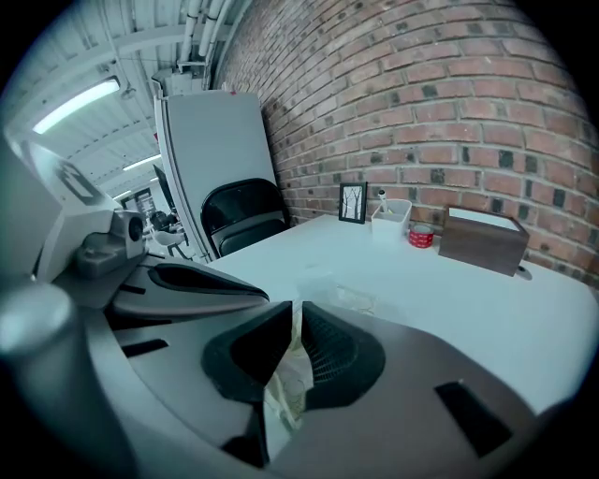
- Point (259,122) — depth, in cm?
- Its depth is about 66 cm.
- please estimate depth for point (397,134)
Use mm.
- Approximately 309 mm.
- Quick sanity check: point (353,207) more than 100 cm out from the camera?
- No
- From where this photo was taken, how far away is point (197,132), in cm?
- It's roughly 50 cm from the lens.
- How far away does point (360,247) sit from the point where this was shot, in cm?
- Close to 36 cm.
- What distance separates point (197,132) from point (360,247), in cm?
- Around 84 cm.
